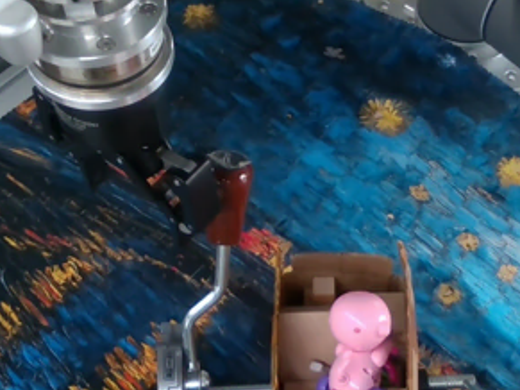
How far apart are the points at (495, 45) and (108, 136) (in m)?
0.568
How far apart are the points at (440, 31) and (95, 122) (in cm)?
60.5
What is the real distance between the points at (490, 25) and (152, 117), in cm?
53.0
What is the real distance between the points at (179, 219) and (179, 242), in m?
0.036
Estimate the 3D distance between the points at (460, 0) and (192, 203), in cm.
52.7
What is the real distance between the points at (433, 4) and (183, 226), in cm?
52.8
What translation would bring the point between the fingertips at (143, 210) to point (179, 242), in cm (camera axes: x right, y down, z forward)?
3.2, 2.7, -2.9
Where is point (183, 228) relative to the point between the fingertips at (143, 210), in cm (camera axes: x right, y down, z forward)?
3.7, 1.7, -4.4
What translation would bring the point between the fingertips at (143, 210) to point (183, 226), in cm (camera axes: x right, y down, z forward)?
3.7, 1.6, -4.6
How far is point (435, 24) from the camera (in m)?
0.991
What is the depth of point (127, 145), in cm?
53.2
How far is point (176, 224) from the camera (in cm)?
59.7
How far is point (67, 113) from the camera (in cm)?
51.2
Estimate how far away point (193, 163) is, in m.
0.545
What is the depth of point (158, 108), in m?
0.529
